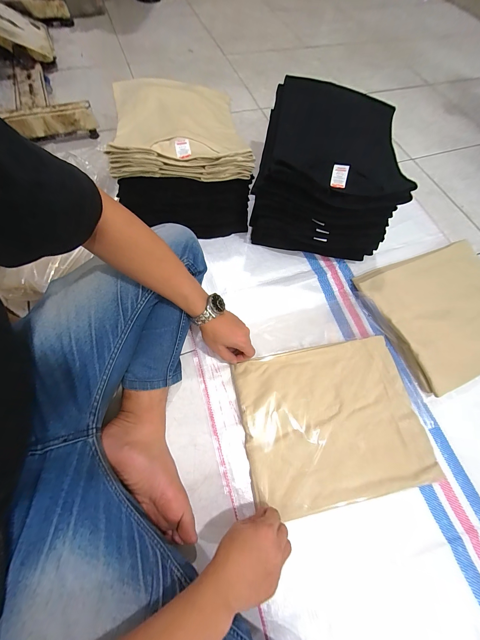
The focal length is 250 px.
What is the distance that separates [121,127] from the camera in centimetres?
56.9

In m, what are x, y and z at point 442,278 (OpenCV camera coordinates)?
(0.469, -0.095, 0.577)

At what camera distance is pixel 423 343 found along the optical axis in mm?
532

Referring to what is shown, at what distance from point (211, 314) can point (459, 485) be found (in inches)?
21.05

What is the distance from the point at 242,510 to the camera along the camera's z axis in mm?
426

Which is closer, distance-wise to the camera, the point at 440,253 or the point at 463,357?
the point at 463,357

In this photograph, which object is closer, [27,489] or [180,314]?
[27,489]

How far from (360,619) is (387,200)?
0.69m

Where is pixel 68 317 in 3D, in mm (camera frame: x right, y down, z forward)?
(-263, -4, 382)

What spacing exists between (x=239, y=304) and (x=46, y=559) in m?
0.48

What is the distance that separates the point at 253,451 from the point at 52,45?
1450 mm

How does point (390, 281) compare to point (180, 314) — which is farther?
point (390, 281)

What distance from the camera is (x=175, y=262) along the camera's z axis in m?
0.39

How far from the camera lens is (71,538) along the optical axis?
0.29 metres

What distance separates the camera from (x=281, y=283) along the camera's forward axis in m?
0.61

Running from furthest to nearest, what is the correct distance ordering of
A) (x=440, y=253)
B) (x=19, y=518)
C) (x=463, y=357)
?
(x=440, y=253), (x=463, y=357), (x=19, y=518)

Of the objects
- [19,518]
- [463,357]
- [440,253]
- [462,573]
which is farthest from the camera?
[440,253]

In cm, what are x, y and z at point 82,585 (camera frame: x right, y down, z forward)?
(-17.3, 29.2, 27.4)

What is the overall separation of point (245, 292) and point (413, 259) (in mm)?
423

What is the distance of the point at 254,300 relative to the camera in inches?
23.27

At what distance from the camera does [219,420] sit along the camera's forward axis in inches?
18.94

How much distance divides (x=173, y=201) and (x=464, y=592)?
2.829ft

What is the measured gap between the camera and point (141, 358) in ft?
1.44
